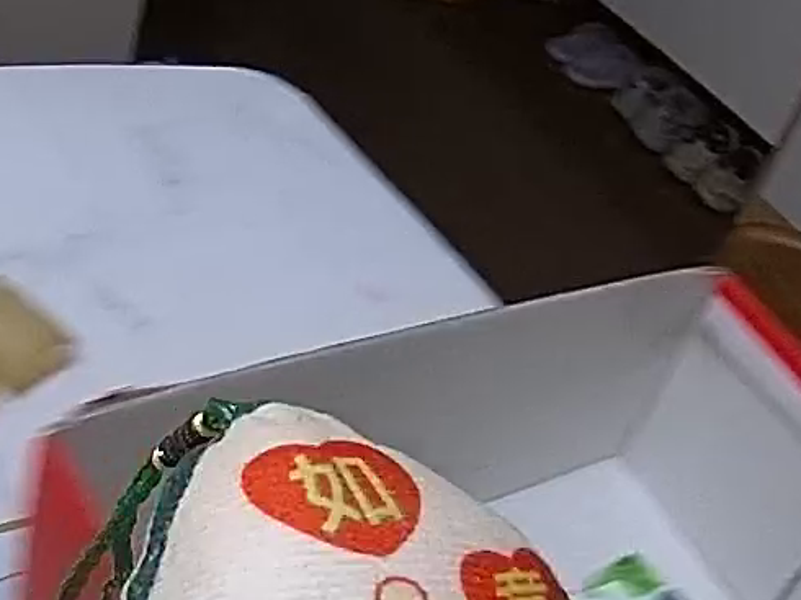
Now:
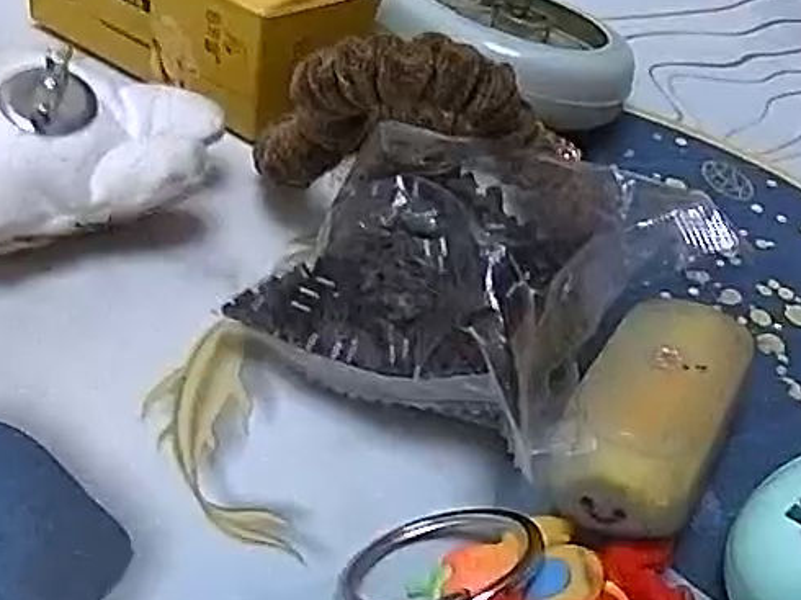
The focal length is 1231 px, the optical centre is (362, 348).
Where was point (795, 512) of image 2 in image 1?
out of view
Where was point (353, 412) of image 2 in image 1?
out of view
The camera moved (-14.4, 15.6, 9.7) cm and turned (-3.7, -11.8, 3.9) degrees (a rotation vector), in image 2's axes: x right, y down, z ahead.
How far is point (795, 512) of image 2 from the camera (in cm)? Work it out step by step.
Match in image 1: out of view, so can't triangulate
Estimated depth ≈ 17.4 cm
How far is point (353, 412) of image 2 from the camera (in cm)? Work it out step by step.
Match in image 1: out of view, so can't triangulate
Estimated depth ≈ 20.6 cm
